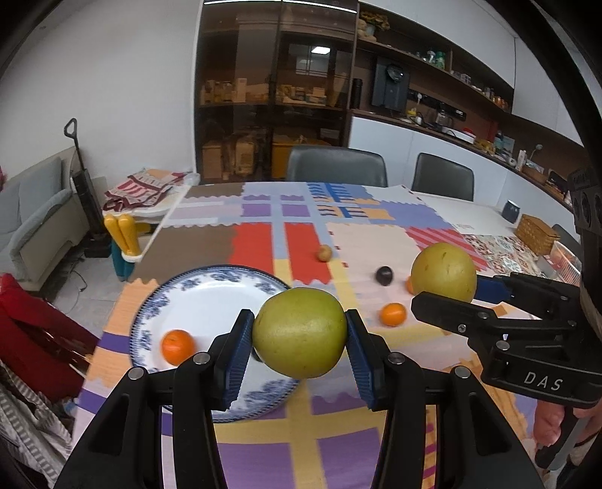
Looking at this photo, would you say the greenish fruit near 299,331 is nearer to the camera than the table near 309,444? yes
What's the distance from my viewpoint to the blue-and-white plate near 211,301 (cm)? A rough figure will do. 28 cm
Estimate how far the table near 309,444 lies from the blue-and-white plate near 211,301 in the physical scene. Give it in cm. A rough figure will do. 21 cm
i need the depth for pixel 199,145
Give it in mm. 1134 mm
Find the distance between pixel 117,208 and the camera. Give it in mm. 948 mm
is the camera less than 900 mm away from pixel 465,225 yes
